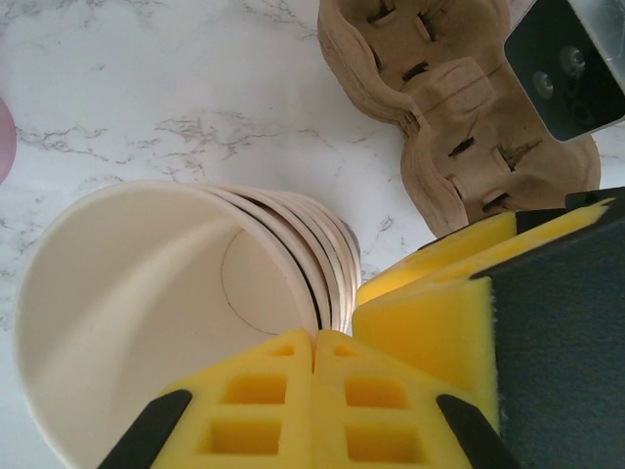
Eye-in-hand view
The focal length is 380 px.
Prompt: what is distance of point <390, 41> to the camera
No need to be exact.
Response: Looks like 269 mm.

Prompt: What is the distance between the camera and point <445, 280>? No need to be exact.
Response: Its depth is about 85 mm.

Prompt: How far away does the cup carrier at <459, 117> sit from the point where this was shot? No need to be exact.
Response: About 235 mm from the camera.

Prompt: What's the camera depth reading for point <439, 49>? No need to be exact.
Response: 269 mm or so.

